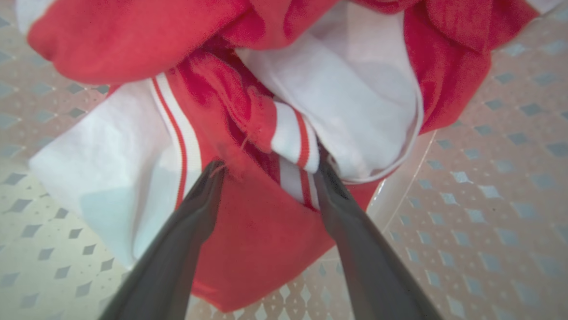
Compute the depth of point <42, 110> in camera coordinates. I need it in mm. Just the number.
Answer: 107
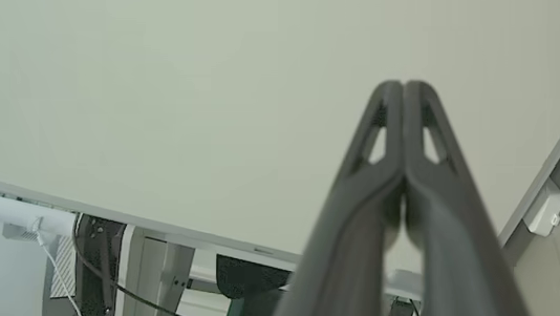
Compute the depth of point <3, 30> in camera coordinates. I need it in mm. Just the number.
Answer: 831
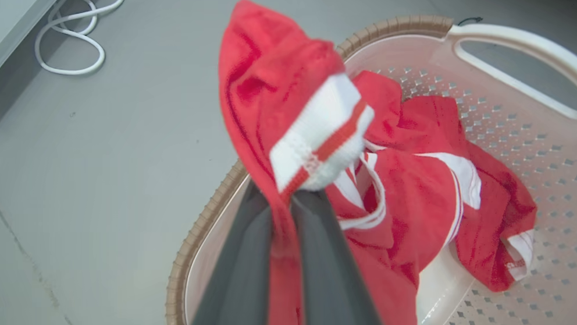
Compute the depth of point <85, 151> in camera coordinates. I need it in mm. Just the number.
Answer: 413
